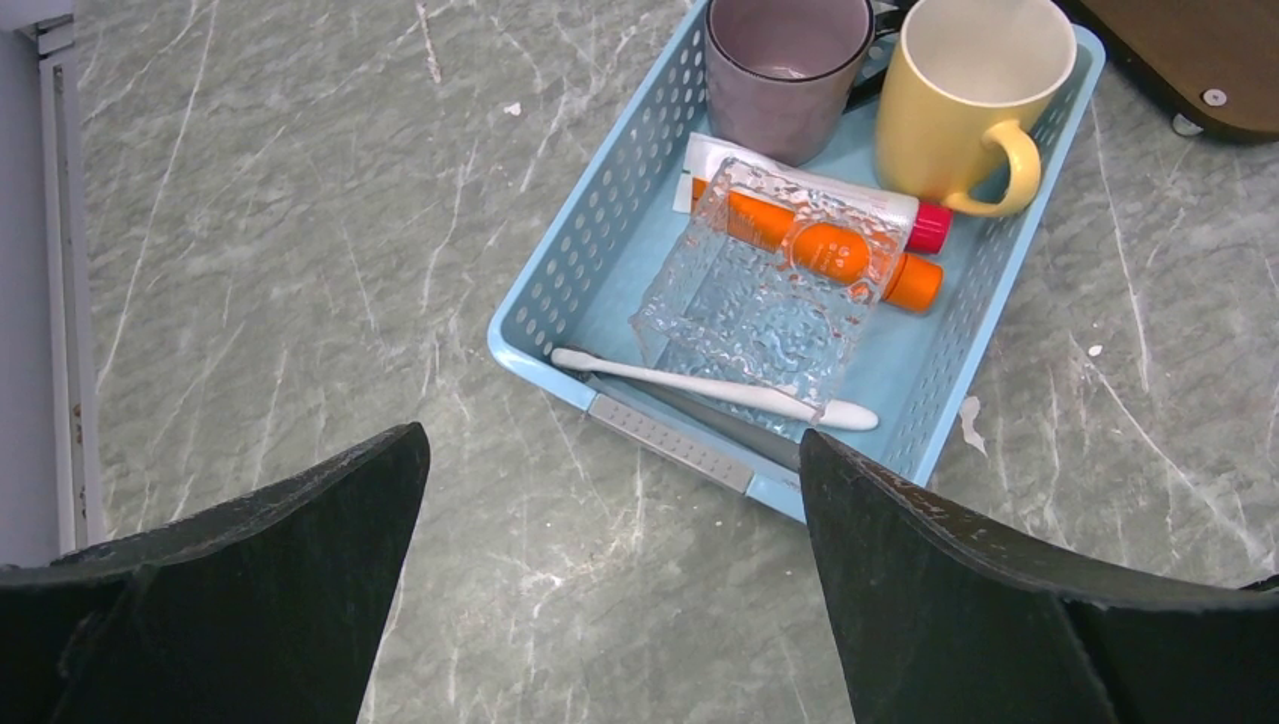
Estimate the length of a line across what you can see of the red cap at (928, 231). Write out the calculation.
Physical size ≈ 2.6 cm
Edge pixels: (922, 252), (937, 206)
Apparent size = √((937 − 922)² + (252 − 206)²) = 48 px
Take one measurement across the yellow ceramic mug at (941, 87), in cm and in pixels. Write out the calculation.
Physical size ≈ 7.4 cm
Edge pixels: (887, 72), (1038, 116)
Apparent size = √((1038 − 887)² + (116 − 72)²) = 157 px
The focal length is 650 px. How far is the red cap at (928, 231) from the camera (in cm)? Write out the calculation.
Depth = focal length × physical size / apparent size = 650 × 2.6 / 48 = 35.2 cm
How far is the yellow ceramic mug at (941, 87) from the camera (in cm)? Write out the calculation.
Depth = focal length × physical size / apparent size = 650 × 7.4 / 157 = 30.6 cm
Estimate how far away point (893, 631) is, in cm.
9.5
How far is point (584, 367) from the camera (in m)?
0.368
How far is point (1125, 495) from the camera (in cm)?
34.0
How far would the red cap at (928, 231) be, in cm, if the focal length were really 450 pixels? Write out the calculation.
Depth = focal length × physical size / apparent size = 450 × 2.6 / 48 = 24.4 cm
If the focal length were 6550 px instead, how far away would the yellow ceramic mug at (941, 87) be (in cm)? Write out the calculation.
Depth = focal length × physical size / apparent size = 6550 × 7.4 / 157 = 308.7 cm
